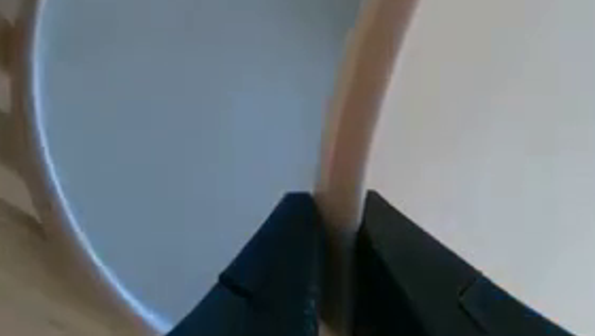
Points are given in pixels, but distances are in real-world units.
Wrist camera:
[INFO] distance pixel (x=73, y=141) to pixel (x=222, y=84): 7 centimetres
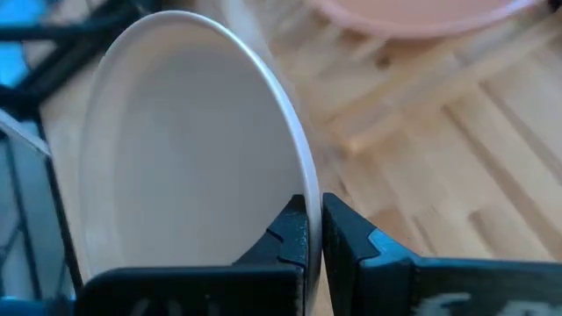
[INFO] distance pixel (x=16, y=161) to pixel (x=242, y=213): 63 centimetres
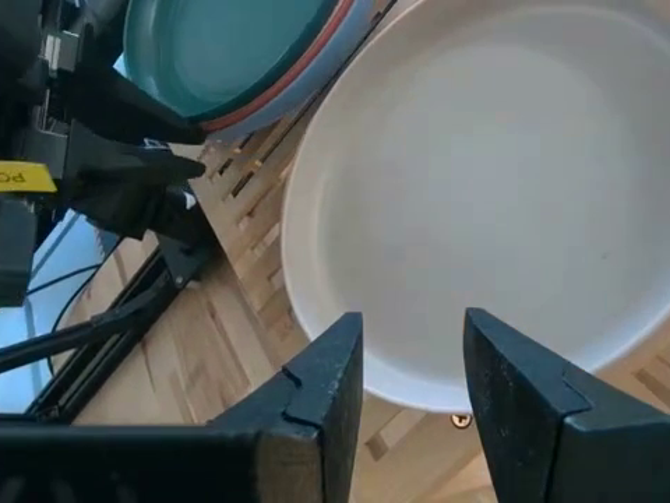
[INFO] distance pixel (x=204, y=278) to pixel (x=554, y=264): 48 centimetres
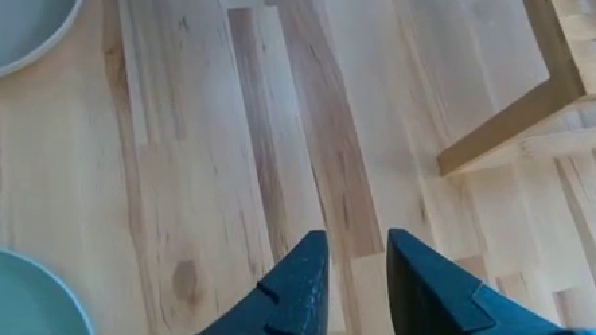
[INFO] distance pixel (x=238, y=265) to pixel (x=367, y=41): 23 centimetres
